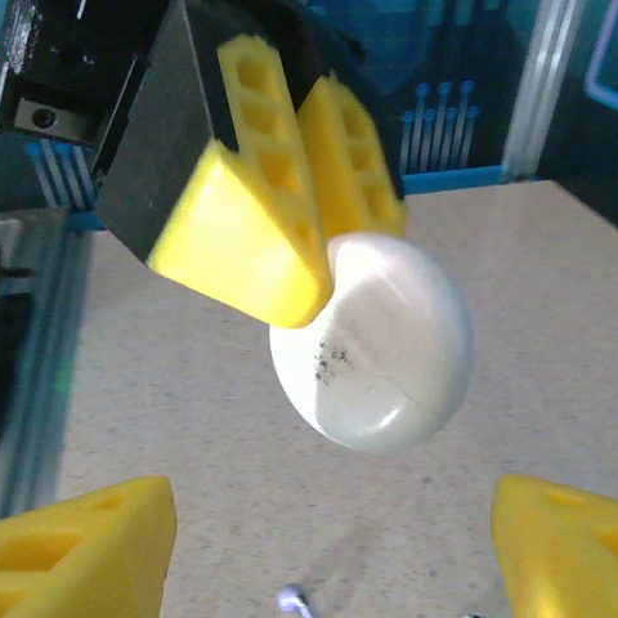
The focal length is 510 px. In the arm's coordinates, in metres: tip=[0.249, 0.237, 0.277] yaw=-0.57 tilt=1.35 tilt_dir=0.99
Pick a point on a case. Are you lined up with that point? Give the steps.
Case: pixel (375, 341)
Where the gripper would land if it went straight down: below the picture
Offset right in the picture: about 0.009 m
Offset up in the picture: about 0.026 m
Picture right, in the arm's axes = (cos(yaw), sin(yaw)) = (cos(-0.57), sin(-0.57)) = (0.842, -0.540)
Picture up, in the arm's axes = (-sin(yaw), cos(yaw)) = (0.540, 0.842)
Move = offset right * picture right + offset up * picture up = 0.009 * (0.842, -0.540) + 0.026 * (0.540, 0.842) = (0.022, 0.017) m
Goal = tip + move = (0.249, 0.237) + (0.022, 0.017) = (0.271, 0.254) m
Distance to move = sqrt(0.022^2 + 0.017^2) = 0.028 m
Lined up (within 0.02 m)? 0.028 >= 0.02, so no
